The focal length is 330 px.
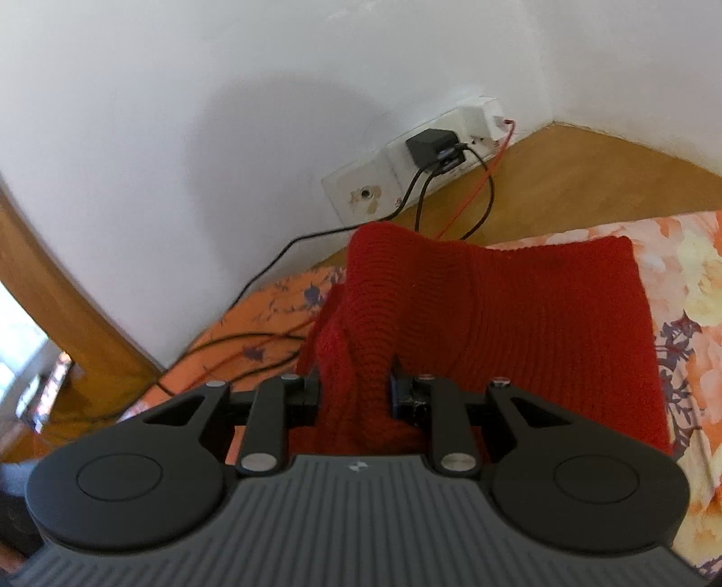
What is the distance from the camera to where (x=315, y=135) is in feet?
1.188

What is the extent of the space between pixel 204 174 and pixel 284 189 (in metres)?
0.097

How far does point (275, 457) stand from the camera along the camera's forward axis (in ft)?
0.191

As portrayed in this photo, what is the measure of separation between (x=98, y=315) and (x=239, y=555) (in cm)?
44.7

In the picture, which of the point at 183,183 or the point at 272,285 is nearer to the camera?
the point at 183,183

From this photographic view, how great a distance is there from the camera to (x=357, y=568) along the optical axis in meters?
0.033

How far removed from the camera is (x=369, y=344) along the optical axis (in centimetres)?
12.5

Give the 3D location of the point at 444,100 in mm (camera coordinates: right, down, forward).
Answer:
(110, -242, 392)

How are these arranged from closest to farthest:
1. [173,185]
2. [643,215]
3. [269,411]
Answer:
1. [269,411]
2. [643,215]
3. [173,185]

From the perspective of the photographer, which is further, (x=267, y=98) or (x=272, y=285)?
(x=272, y=285)

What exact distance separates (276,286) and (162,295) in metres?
0.153

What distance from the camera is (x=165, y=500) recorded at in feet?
0.131

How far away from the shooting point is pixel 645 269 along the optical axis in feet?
0.682

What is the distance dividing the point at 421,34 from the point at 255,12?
20.5 centimetres

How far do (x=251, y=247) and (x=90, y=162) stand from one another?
22.9 centimetres

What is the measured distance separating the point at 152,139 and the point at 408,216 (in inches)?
12.82

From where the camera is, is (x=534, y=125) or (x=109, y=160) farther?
(x=534, y=125)

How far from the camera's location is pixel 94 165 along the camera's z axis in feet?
0.883

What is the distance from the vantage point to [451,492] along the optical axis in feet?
0.156

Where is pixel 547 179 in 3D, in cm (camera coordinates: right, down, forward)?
(23.6, -13.0, 36.7)

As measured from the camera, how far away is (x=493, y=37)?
14.31 inches

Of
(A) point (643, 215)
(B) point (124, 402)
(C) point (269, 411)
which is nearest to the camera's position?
(C) point (269, 411)

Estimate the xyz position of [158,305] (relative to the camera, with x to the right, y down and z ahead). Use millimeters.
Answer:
(-261, 30, 376)
